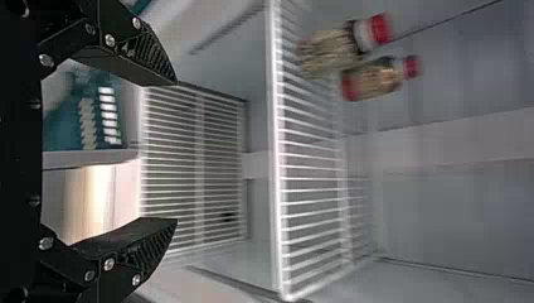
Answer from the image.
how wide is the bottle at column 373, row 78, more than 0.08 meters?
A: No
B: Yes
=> A
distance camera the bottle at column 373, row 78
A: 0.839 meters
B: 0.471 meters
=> B
